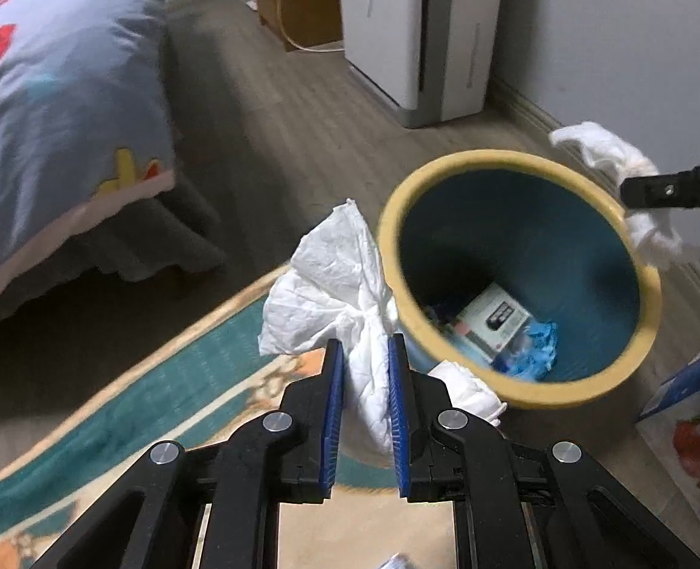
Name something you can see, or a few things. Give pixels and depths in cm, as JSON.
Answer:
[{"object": "thin crumpled white tissue", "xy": [333, 282], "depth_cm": 12.5}]

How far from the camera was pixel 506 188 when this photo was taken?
36.4 cm

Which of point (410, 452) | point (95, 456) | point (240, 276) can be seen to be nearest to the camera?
point (410, 452)

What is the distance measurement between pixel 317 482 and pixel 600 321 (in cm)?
37.8

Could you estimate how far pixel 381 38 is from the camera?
2.326 ft

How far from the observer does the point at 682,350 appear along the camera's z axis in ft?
1.49

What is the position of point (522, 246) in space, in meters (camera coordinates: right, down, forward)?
(0.214, -0.045, 0.424)

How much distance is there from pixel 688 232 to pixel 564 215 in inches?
16.39

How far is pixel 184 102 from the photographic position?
0.97 meters

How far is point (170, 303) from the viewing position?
0.58 metres

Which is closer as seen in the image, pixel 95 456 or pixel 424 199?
pixel 95 456

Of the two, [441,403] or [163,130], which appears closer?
[441,403]

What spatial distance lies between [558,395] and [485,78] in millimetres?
810

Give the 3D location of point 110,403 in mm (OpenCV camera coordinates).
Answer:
(-201, 102, 253)

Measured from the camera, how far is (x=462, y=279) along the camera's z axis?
473mm

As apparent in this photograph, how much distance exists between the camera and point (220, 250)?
579 millimetres

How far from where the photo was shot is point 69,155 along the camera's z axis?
25.5cm

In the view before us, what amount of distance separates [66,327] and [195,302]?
0.30 m
